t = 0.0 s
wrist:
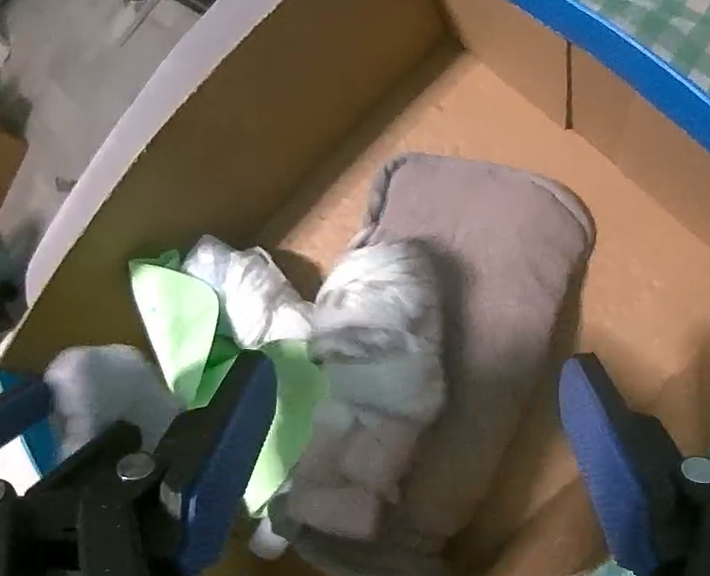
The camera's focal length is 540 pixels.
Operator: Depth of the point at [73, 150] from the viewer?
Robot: 1448 mm
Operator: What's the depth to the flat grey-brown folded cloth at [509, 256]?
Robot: 230 mm
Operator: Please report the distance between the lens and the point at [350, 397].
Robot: 200 mm
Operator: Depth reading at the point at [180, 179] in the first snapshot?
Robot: 241 mm
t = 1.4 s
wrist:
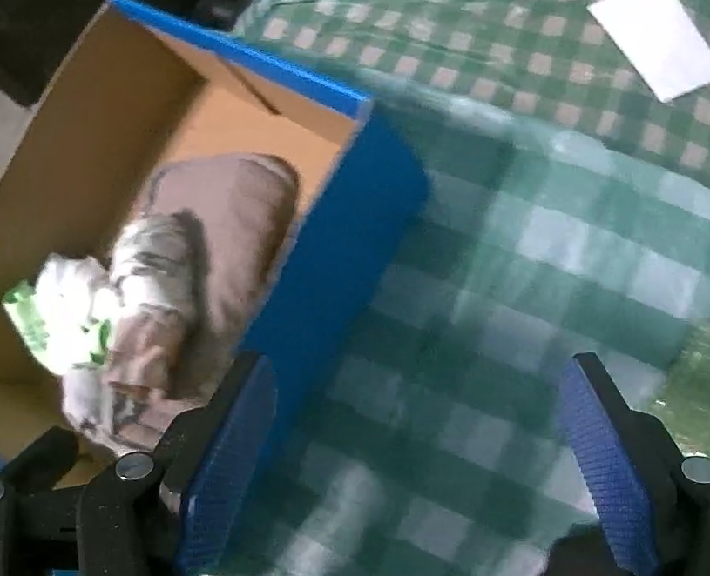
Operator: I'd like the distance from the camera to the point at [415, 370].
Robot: 300 mm
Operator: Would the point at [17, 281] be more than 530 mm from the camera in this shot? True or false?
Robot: false
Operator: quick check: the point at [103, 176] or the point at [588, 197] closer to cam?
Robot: the point at [588, 197]
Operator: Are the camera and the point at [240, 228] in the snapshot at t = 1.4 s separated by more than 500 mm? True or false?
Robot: false
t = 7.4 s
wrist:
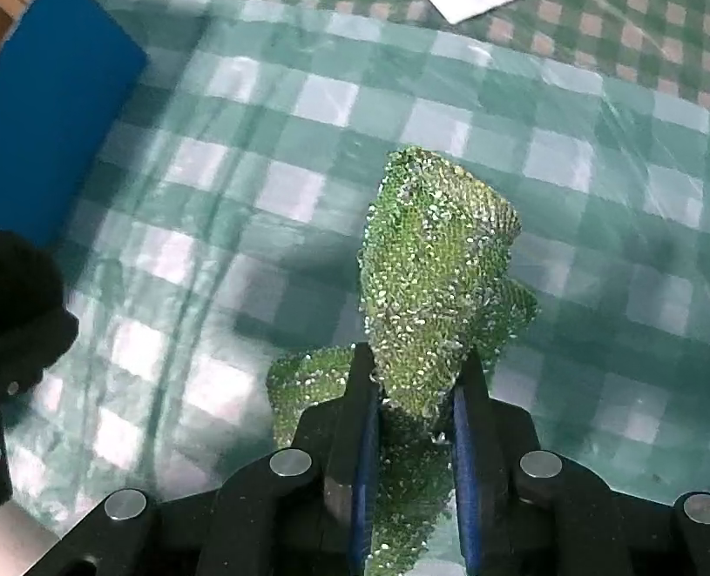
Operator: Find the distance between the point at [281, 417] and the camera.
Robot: 144 mm
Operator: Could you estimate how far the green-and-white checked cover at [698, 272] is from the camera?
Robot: 241 mm
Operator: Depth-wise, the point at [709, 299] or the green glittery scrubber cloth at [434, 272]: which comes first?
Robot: the green glittery scrubber cloth at [434, 272]
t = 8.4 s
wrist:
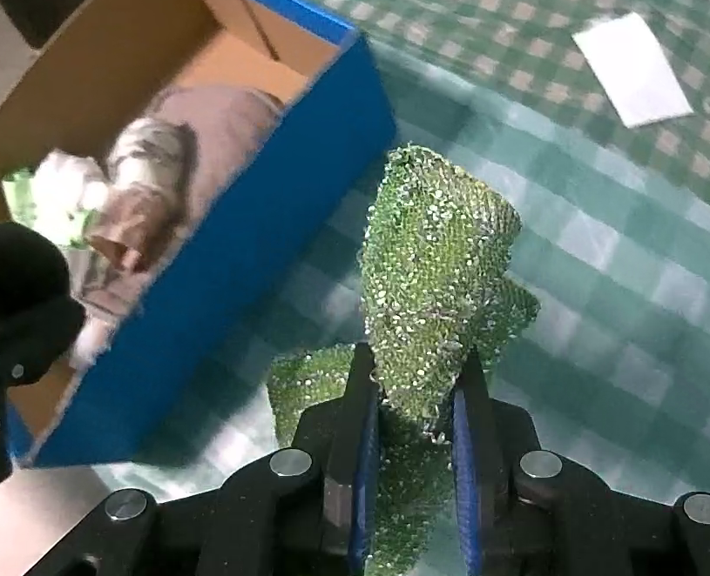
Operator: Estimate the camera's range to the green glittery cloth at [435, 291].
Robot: 100 mm
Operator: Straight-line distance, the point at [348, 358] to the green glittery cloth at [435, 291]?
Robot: 44 mm
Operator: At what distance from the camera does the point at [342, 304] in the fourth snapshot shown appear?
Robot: 341 mm
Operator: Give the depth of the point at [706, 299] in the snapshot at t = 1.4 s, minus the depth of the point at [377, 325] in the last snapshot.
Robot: 143 mm
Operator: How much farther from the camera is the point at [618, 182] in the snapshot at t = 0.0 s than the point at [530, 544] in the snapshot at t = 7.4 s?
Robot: 176 mm
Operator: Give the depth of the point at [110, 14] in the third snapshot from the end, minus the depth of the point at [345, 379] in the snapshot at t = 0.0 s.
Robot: 96 mm
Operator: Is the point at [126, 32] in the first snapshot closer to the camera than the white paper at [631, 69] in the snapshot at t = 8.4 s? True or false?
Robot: false
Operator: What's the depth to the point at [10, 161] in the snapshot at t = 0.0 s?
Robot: 1530 mm
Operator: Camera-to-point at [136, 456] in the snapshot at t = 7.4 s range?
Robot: 296 mm
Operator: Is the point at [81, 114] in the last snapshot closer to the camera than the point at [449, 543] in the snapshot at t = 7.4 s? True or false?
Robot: false
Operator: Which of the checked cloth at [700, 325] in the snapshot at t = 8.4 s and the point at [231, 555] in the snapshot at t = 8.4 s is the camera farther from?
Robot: the checked cloth at [700, 325] in the snapshot at t = 8.4 s
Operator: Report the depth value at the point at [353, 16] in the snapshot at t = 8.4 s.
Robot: 803 mm
